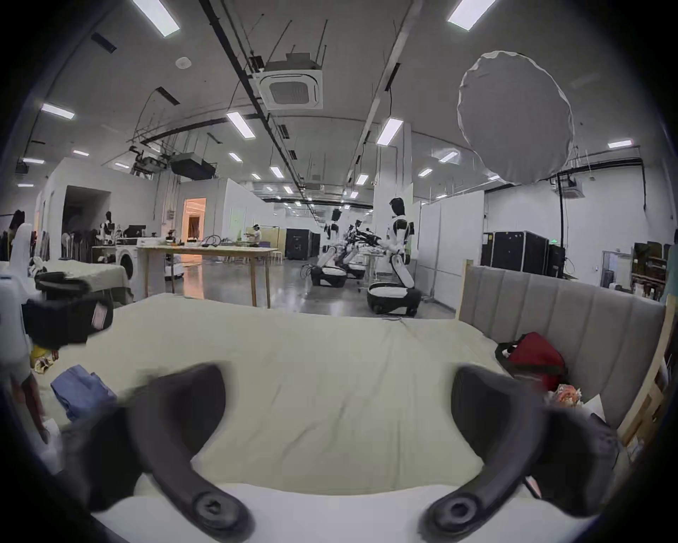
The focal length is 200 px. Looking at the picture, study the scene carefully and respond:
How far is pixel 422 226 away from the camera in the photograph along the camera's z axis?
3.70 metres

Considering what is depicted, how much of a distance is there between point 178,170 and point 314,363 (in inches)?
297.34

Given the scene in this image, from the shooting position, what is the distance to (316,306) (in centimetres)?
274.0

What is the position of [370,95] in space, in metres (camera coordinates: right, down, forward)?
(0.831, -4.577, 3.872)

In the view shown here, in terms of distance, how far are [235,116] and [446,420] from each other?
494.1 centimetres

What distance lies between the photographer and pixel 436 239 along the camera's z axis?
3.20m

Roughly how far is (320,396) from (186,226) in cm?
840.0

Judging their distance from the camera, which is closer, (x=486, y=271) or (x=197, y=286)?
(x=486, y=271)

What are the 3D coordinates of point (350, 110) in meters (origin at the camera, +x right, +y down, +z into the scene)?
(0.339, -4.799, 4.724)

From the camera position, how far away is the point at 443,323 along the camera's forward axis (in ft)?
3.29

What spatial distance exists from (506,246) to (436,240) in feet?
5.49

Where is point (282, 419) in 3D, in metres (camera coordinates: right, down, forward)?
(-0.124, 0.321, 0.349)

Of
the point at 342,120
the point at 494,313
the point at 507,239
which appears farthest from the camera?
the point at 342,120

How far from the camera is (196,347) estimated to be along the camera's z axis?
561mm

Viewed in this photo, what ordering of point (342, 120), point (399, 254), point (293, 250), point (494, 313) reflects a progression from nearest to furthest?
point (494, 313)
point (399, 254)
point (342, 120)
point (293, 250)

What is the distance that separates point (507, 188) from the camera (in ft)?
17.11

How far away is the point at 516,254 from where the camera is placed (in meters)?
2.83

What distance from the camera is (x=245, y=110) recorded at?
3700 mm

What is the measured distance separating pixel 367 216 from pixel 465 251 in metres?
6.03

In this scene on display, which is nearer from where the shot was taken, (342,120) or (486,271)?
(486,271)

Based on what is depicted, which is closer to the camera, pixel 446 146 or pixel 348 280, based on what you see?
pixel 348 280

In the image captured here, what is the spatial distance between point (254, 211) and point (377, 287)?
7.52m

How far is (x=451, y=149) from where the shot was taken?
5.82 meters
